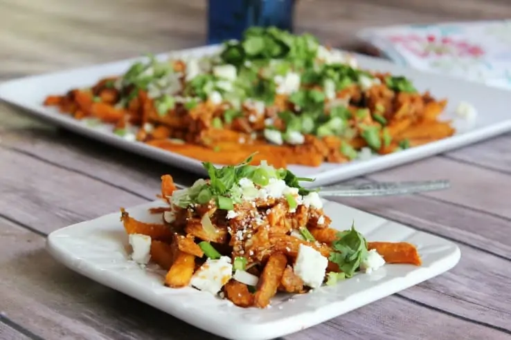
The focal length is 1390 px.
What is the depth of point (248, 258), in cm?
67.2
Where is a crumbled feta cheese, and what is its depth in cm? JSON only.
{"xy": [310, 266], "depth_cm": 66.5}
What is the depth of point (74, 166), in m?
0.928
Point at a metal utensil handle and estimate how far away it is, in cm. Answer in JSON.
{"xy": [384, 188], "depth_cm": 85.2}
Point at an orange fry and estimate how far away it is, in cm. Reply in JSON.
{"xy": [270, 279], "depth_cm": 66.1}
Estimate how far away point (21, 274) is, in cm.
72.6
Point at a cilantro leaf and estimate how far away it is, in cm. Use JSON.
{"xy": [349, 251], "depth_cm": 68.9}
